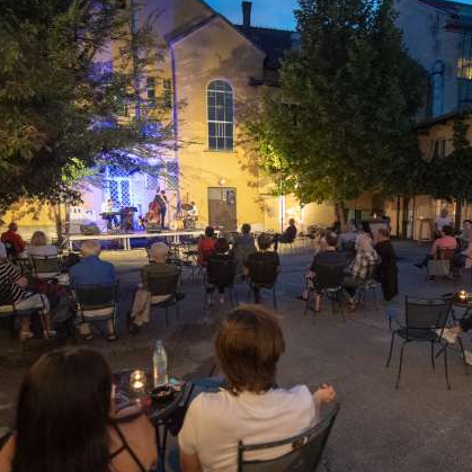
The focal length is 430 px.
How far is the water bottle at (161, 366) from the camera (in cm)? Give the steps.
Edge pixels: (158, 339), (160, 387)
Real size ≈ 34.2 cm
Size in the image = √((160 − 158)² + (387 − 339)²) = 48 px
Depth = focal length × real size / size in the image = 430 × 34.2 / 48 = 306.4 cm
